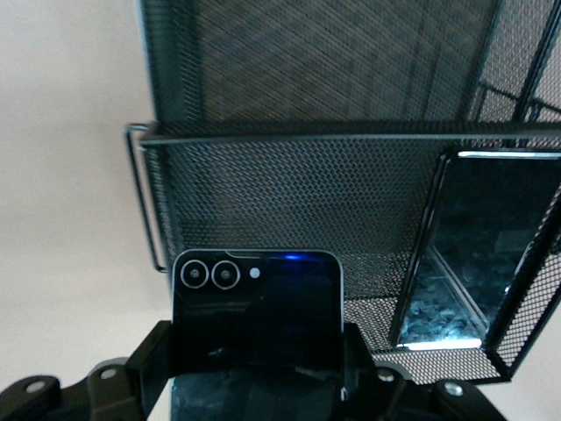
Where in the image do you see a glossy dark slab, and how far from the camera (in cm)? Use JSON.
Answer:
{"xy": [491, 254], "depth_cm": 21.9}

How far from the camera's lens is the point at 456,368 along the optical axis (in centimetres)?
26.9

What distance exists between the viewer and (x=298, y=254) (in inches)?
5.92

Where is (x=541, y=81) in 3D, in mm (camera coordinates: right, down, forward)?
(175, -89, 228)

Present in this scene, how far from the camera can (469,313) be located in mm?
251

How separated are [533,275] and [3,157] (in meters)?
0.428

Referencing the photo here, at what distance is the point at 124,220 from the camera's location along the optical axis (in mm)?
328

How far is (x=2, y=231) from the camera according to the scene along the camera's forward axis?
32.0 cm

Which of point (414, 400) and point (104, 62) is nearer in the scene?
point (414, 400)

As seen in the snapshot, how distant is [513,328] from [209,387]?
23.5 cm

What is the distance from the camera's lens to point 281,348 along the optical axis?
0.148 metres

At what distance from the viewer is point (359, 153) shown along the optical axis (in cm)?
16.7

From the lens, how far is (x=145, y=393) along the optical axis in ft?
0.396

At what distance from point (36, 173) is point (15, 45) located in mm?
103

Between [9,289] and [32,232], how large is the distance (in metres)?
0.085

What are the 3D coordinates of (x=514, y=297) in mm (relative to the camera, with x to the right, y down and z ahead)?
(174, 64, 252)

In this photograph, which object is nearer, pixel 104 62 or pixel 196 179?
pixel 196 179

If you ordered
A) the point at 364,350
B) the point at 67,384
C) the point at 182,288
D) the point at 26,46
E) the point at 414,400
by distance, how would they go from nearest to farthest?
the point at 414,400 < the point at 364,350 < the point at 182,288 < the point at 26,46 < the point at 67,384
